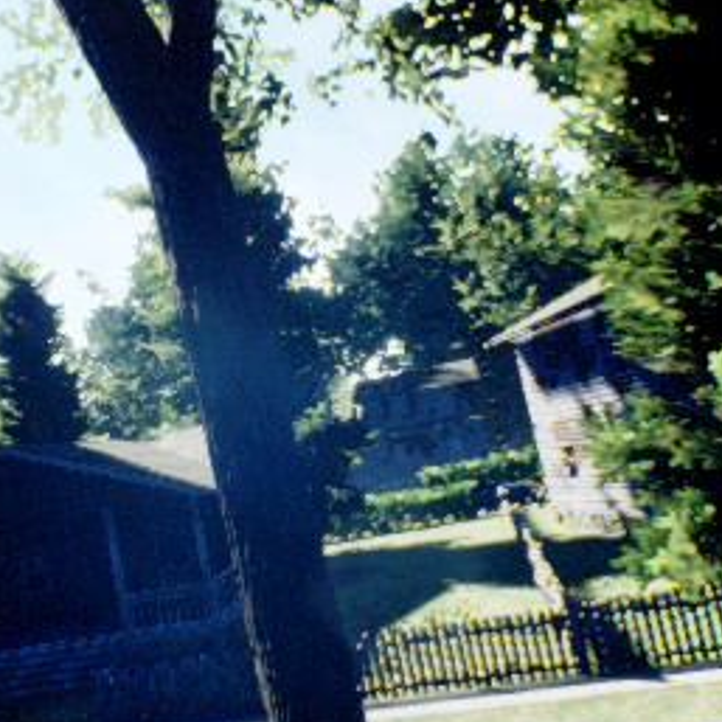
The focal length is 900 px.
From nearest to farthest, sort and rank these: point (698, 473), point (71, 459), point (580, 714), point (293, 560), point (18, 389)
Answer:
point (293, 560) → point (580, 714) → point (698, 473) → point (71, 459) → point (18, 389)

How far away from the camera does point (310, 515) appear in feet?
13.6

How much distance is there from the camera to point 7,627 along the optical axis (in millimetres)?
29128

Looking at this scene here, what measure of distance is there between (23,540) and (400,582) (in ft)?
42.6

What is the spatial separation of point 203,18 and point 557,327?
32.0 meters

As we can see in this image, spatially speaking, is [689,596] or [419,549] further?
[419,549]

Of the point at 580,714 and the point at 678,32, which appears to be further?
the point at 678,32

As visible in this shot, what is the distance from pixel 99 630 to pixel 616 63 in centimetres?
1969

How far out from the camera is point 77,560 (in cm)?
2905

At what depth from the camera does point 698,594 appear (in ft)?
55.6

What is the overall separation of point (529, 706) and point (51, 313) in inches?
1352

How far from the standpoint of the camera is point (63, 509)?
948 inches

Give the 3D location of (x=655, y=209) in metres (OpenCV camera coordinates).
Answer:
(5.17, -2.74, 17.75)

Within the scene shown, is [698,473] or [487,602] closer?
[698,473]

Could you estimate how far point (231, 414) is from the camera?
4070 millimetres

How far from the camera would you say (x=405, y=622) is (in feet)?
79.7

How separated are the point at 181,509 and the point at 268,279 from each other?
15372 millimetres

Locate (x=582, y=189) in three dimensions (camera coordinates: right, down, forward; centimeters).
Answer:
(1341, -1079, 6084)

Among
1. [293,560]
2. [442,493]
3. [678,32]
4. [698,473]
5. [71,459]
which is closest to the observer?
[293,560]

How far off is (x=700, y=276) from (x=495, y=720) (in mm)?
8462

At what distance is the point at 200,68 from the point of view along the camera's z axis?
445cm

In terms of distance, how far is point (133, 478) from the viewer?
76.7ft

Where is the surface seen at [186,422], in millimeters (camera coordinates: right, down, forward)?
(-8370, 2947, 41401)
